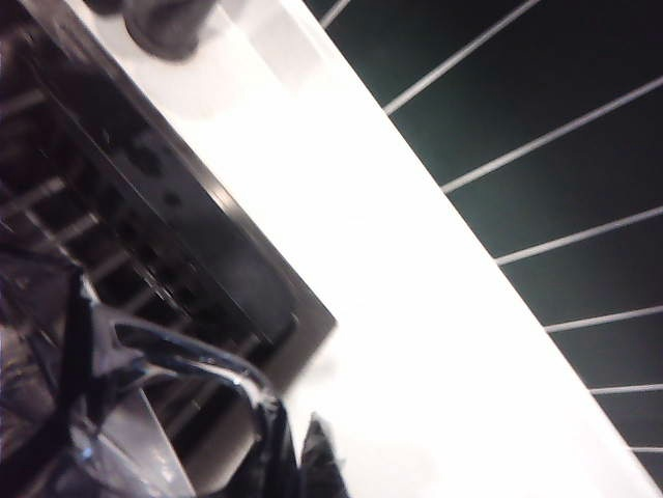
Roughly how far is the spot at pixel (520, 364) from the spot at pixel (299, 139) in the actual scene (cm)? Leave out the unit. 27.8
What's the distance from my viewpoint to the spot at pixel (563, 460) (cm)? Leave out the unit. 46.1
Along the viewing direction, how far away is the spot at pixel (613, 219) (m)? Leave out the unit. 0.314
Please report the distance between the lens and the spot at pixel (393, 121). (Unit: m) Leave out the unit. 0.358
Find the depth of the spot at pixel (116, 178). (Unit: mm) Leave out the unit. 277
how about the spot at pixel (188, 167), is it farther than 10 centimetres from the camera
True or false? True.
